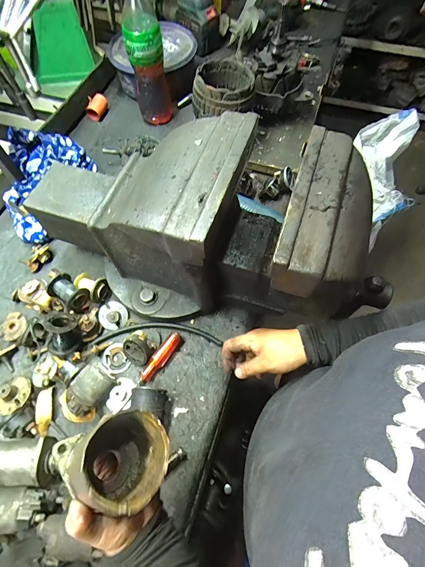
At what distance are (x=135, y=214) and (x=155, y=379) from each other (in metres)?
0.289

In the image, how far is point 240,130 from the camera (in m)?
0.354

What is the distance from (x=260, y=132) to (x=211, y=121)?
0.388 meters

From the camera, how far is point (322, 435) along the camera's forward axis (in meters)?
0.223

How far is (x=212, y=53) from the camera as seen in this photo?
2.940ft

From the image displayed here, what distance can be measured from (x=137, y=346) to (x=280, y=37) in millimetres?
687

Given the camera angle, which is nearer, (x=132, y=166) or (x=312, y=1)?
(x=132, y=166)

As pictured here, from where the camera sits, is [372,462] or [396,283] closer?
[372,462]

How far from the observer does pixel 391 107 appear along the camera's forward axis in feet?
6.127

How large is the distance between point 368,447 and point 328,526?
0.053m

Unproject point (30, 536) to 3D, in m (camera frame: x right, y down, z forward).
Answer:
(-0.248, 0.343, 0.398)

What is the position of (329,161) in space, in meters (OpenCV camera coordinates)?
(0.132, -0.137, 0.330)

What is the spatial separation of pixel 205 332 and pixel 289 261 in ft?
0.926

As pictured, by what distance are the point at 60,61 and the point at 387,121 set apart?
40.00 inches

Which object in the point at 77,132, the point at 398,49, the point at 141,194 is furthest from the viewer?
the point at 398,49

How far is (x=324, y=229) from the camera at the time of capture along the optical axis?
291 millimetres

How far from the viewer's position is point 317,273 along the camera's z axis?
27.3cm

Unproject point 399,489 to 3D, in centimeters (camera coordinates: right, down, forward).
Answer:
(10.8, 11.8, 16.9)

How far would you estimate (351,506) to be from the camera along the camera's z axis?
0.177 m

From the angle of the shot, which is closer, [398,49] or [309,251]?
[309,251]

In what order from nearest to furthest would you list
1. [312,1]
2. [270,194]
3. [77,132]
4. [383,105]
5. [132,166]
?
1. [132,166]
2. [270,194]
3. [77,132]
4. [312,1]
5. [383,105]

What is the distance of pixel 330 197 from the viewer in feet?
1.005

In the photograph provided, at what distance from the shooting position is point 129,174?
439 mm
